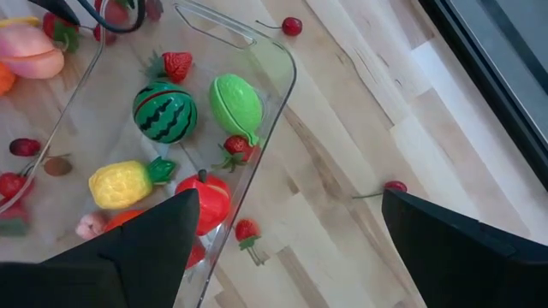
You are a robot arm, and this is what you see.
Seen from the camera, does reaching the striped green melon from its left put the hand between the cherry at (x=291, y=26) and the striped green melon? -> no
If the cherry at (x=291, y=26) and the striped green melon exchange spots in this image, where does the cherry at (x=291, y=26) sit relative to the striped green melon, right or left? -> left
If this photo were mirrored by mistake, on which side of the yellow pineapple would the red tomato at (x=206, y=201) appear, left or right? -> left
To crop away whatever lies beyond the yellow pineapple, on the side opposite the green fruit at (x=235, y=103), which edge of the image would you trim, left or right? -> left
